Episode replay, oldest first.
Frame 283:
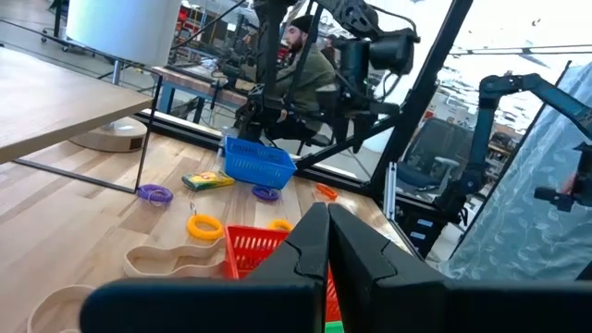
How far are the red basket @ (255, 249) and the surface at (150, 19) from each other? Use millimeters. 399
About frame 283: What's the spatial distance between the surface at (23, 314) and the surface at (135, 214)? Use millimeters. 171
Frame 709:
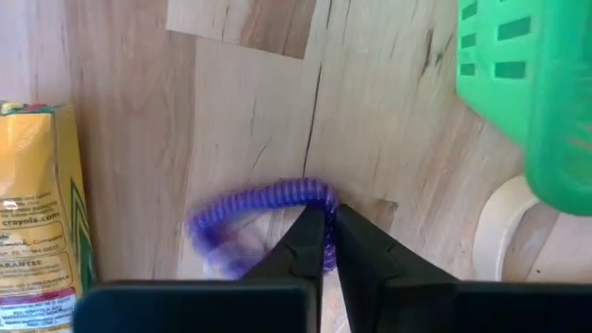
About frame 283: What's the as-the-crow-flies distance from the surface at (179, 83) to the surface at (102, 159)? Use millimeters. 1130
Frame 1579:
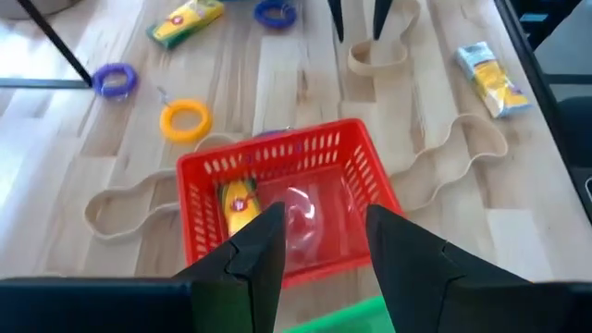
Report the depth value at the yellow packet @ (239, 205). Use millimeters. 241
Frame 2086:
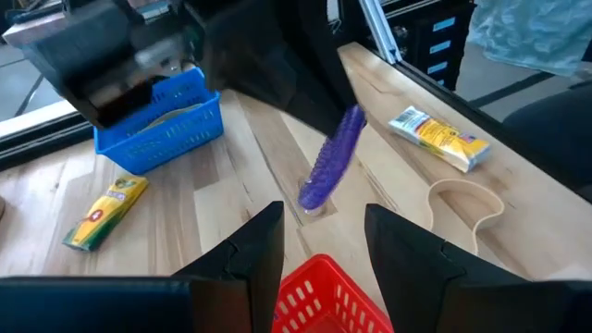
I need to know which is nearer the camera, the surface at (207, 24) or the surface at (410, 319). surface at (410, 319)
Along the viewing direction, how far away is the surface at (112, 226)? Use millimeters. 320
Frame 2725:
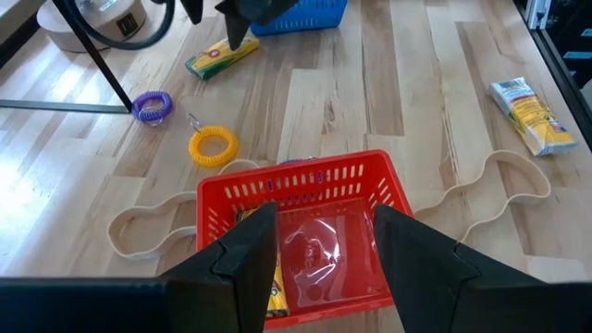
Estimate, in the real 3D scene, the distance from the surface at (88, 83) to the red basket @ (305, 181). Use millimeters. 337
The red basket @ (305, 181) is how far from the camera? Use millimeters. 252
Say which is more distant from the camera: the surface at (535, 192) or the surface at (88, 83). surface at (88, 83)
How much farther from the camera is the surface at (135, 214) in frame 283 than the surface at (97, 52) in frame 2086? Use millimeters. 296
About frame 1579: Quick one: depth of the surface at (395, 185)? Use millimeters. 285
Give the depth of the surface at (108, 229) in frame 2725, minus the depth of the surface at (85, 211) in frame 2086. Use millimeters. -89
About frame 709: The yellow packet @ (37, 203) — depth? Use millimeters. 84
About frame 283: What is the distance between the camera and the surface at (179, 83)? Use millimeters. 1507
